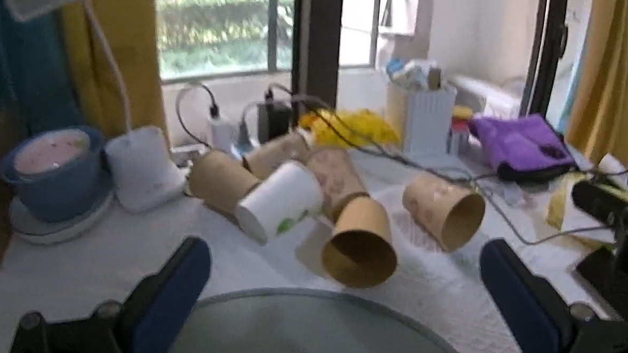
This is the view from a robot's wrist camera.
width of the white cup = 60 millimeters.
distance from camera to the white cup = 336 millimeters.
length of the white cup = 101 millimeters.
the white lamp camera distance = 381 millimeters.
